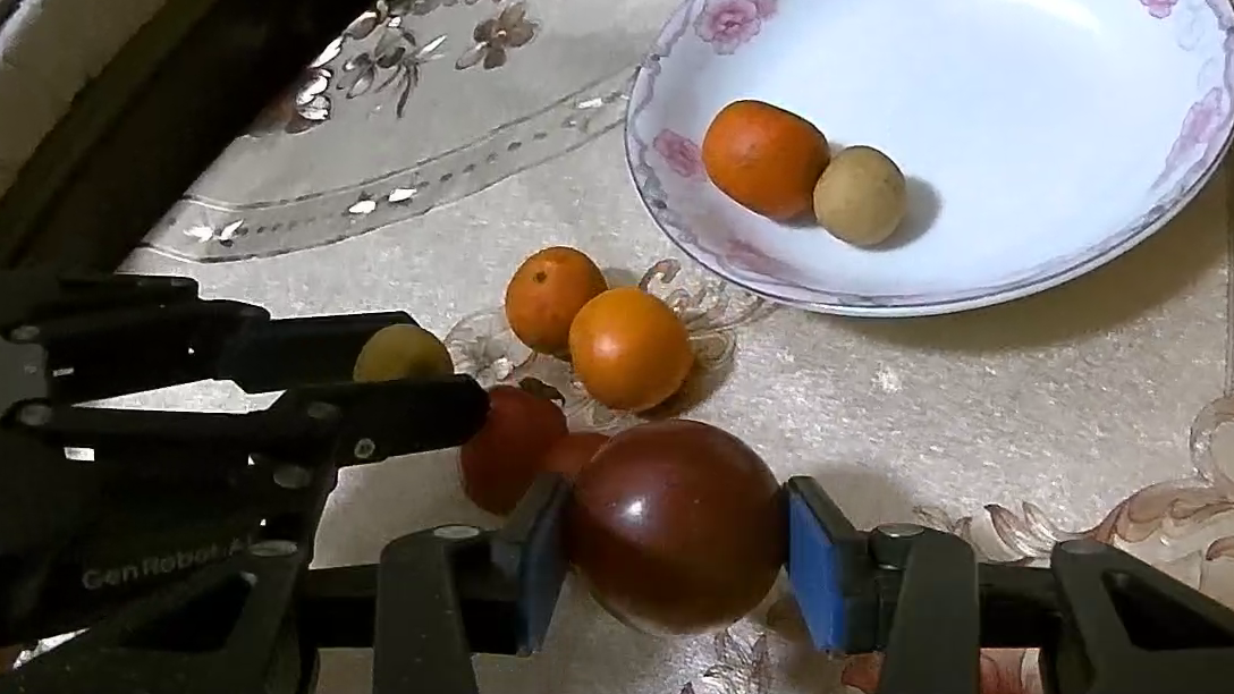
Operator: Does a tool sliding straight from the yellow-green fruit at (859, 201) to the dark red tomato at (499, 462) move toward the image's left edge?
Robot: Yes.
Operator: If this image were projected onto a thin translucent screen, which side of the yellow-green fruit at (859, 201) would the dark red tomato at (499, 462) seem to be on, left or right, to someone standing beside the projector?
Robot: Left.
